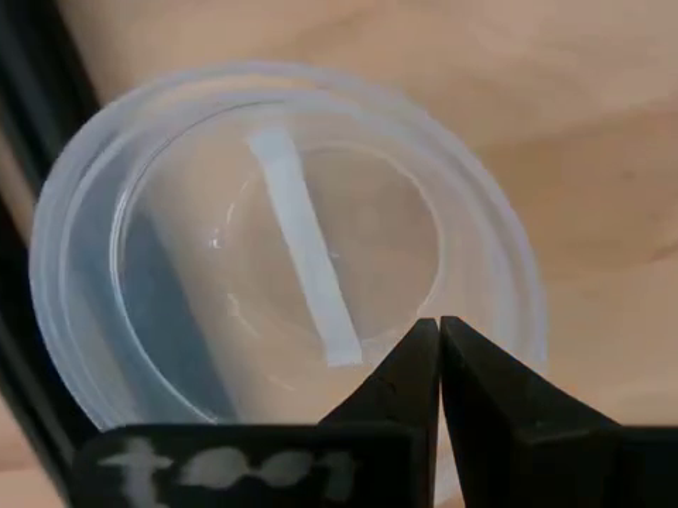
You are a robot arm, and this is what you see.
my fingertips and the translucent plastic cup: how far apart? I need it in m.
0.077

